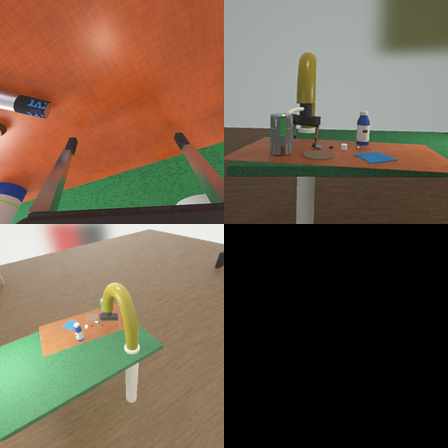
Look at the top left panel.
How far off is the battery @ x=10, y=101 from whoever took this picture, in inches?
roughly 3.5 in
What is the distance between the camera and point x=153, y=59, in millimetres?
roughly 83 mm
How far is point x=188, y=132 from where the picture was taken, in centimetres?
roughly 12.3 cm
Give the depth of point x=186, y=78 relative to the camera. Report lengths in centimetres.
roughly 9.0 cm
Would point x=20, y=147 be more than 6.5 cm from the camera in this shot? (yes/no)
yes
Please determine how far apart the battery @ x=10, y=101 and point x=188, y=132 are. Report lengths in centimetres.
roughly 16.3 cm
